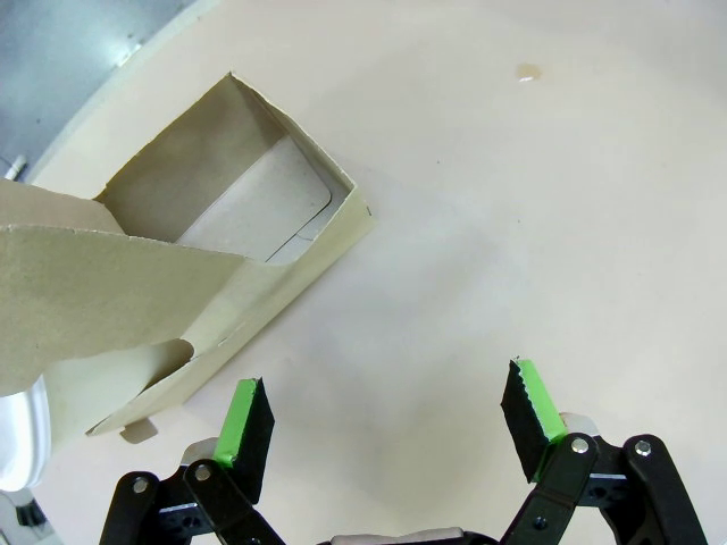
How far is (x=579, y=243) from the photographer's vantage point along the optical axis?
222 millimetres

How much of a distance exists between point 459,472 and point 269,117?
0.772 ft

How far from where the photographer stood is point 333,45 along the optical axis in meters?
0.251

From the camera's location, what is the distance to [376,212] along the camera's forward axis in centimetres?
24.1

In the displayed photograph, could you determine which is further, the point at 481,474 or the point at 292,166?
the point at 292,166

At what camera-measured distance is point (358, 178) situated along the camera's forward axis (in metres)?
0.243

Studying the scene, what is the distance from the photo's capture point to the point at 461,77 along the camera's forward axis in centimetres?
23.7

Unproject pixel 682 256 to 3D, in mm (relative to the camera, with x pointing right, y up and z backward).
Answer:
(206, 15, -211)

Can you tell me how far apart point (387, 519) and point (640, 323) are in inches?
7.84

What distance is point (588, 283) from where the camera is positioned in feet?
0.722

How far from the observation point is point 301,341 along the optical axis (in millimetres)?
243

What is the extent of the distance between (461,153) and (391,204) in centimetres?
5.3

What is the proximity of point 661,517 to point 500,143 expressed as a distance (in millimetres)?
217

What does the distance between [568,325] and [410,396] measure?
0.102 metres

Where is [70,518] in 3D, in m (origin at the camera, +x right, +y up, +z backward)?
(-0.274, -0.225, -0.267)

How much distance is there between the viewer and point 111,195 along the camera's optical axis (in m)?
0.177

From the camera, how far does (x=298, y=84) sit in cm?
25.3

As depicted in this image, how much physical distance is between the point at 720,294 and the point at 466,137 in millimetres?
207

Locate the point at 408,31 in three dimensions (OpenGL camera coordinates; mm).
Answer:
(31, 168, -244)

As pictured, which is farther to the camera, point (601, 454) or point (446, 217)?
point (446, 217)

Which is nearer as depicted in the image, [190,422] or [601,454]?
[601,454]
